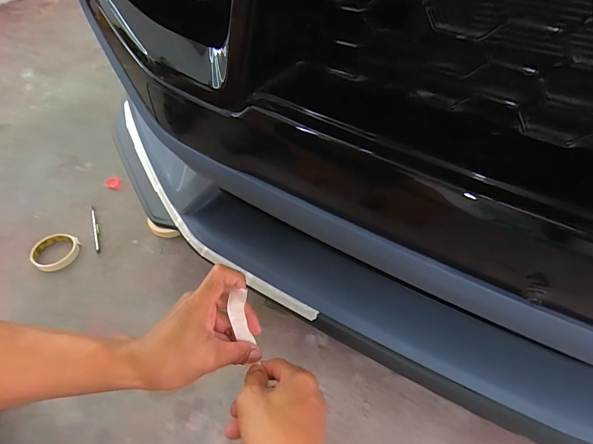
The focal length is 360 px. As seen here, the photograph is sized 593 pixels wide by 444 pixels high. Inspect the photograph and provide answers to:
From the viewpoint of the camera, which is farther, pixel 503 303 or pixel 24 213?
pixel 24 213

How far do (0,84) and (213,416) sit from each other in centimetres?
131.2

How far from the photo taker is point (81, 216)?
0.820 m

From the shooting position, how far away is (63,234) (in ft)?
2.506

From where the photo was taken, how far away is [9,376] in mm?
295

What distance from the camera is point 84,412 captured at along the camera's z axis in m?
0.564

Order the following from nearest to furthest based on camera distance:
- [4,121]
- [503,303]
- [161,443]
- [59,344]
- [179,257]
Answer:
[503,303] < [59,344] < [161,443] < [179,257] < [4,121]

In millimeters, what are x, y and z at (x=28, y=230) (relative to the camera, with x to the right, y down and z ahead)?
(-604, 18, 803)

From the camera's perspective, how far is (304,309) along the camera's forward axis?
459 millimetres

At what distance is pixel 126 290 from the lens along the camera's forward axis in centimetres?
71.0

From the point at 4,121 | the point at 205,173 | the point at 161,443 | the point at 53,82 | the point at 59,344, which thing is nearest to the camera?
the point at 59,344

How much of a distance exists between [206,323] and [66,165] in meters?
0.812

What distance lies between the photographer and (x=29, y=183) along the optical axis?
35.57 inches

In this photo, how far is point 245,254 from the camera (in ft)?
1.640

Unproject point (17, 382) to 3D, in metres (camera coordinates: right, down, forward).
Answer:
(-0.232, 0.134, 0.297)

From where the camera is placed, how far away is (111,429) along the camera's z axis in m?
0.549

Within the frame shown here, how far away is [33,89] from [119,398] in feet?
3.557

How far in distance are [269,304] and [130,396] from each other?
271mm

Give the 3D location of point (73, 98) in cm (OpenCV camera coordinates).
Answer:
(-69.6, -38.5, 111.3)

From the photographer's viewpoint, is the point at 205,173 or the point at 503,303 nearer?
the point at 503,303

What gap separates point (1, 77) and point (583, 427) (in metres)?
1.710

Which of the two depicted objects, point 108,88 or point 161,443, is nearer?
point 161,443

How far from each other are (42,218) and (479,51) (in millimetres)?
934
